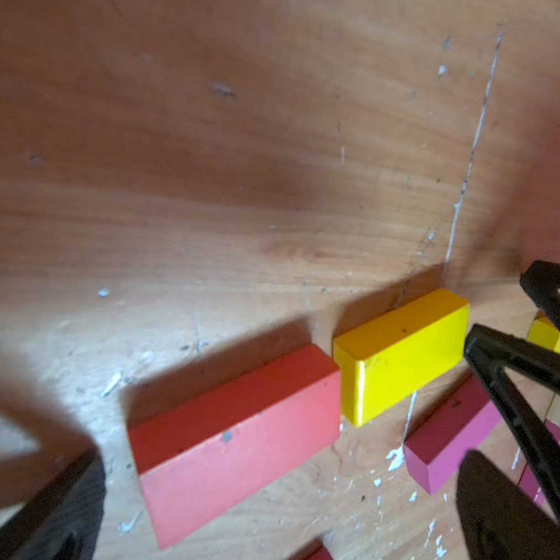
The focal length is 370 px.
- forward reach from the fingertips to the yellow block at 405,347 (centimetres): 4
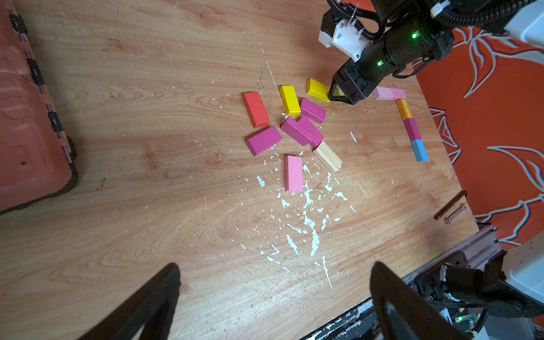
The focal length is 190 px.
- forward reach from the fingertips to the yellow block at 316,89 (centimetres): 38
